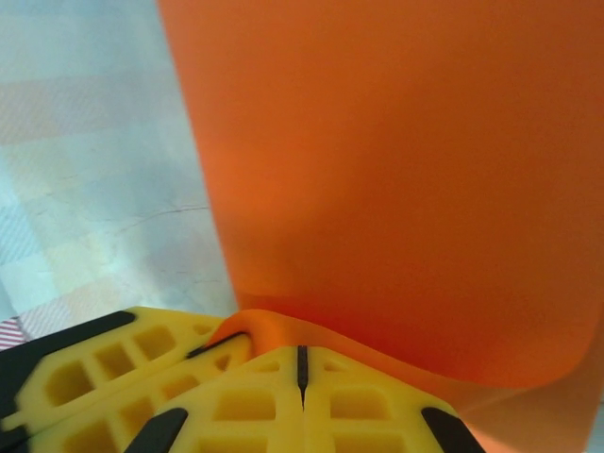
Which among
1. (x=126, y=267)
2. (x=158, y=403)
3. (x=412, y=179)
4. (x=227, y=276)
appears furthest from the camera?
(x=126, y=267)

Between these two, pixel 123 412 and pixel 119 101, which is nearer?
pixel 123 412

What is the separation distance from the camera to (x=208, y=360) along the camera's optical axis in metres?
0.102

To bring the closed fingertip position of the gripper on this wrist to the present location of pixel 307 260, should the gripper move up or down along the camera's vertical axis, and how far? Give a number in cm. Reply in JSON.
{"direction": "up", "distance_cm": 2.7}

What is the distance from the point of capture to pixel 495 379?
0.072m

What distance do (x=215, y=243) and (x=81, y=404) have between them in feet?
0.187

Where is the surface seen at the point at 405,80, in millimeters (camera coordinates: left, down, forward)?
(-19, -25, 64)

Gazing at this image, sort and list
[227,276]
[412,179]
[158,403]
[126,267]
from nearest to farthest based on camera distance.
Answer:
[412,179] < [158,403] < [227,276] < [126,267]

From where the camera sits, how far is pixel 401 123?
67mm

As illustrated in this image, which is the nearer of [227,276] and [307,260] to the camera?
[307,260]

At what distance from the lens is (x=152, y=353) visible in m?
0.108

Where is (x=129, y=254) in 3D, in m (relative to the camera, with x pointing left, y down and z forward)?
(0.080, 0.013, 0.176)

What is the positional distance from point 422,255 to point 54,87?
172 millimetres

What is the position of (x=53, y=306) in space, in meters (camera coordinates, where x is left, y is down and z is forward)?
(0.231, 0.074, 0.347)

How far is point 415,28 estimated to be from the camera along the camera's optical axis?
0.060m

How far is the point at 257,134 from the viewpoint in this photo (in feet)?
0.297

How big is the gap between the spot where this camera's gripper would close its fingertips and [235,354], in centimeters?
2.2

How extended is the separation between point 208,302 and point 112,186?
68 millimetres

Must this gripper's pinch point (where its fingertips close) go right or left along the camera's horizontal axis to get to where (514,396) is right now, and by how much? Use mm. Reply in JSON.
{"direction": "right", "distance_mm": 40}

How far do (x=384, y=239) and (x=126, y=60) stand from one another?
0.100 m

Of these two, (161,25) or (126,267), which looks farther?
(126,267)

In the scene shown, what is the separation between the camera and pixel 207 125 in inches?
3.98

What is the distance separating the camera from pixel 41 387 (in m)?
0.089

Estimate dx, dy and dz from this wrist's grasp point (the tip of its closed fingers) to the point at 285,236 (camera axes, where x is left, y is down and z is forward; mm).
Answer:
(5, -33, 4)

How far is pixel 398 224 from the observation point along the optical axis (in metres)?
0.075

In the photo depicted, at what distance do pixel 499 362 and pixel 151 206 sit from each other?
0.125 metres
